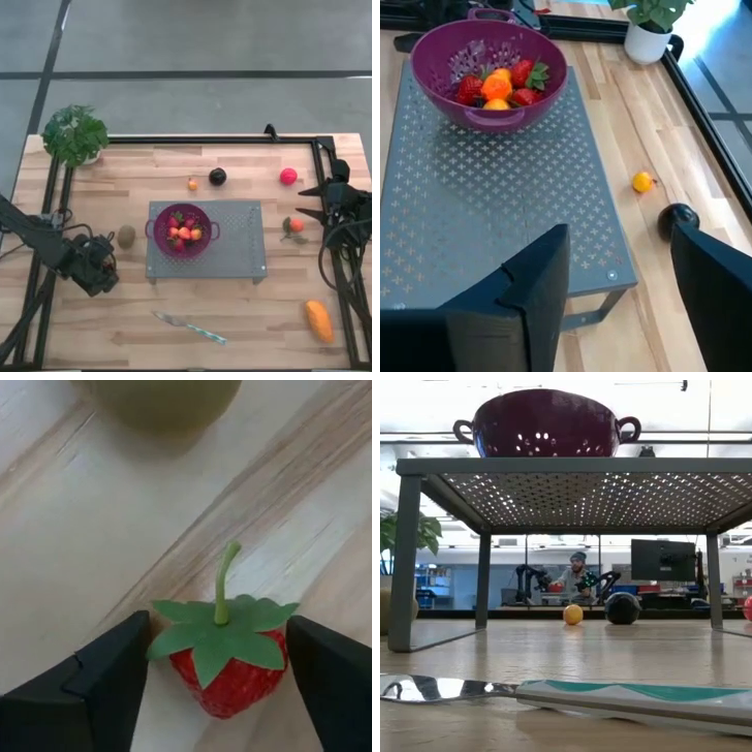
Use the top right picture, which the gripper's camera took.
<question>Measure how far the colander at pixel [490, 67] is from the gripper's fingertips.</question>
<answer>346 mm</answer>
